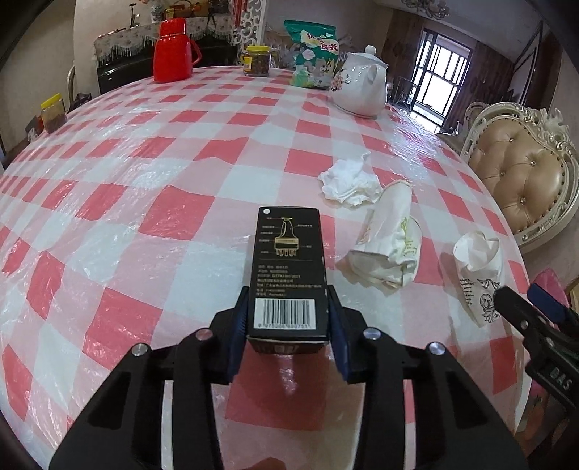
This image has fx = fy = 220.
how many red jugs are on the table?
there's one red jug, near the far end.
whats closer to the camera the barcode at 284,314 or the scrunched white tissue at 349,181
The barcode
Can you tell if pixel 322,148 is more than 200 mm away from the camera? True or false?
True
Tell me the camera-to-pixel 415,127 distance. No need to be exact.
475 mm
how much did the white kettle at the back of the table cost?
i can't tell what it cost from a photo.
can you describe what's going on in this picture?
a dark gripper is reaching over a table with a red and white checked cover, with a black box between its fingers. some crumpled white paper or tissue lies nearby, and a red jug, a white kettle, a green snack bag and a jar sit further back. there's an ornate tufted chair on the right and a bright window behind.
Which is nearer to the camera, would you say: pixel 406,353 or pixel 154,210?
Pixel 406,353
